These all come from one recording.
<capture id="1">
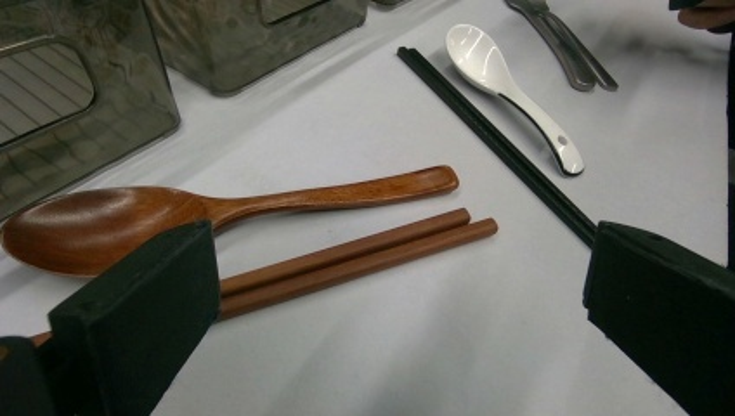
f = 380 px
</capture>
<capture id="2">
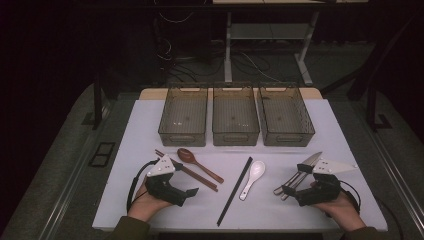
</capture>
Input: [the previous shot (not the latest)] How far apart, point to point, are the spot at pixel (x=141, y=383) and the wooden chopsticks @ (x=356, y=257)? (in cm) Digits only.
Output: 10.3
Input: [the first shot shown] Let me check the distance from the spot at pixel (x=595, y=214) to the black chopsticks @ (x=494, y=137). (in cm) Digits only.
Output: 6.8
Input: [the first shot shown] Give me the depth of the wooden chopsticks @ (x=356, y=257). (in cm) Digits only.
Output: 15.9
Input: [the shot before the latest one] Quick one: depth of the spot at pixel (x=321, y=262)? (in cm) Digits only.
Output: 15.2
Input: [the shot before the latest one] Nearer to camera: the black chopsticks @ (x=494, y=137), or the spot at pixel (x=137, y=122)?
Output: spot at pixel (x=137, y=122)
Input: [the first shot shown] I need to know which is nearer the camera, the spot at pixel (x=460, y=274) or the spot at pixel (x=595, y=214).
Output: spot at pixel (x=460, y=274)
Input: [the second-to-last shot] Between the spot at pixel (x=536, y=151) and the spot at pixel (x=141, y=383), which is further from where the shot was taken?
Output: spot at pixel (x=536, y=151)
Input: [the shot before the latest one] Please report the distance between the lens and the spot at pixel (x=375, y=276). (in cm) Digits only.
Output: 15.6
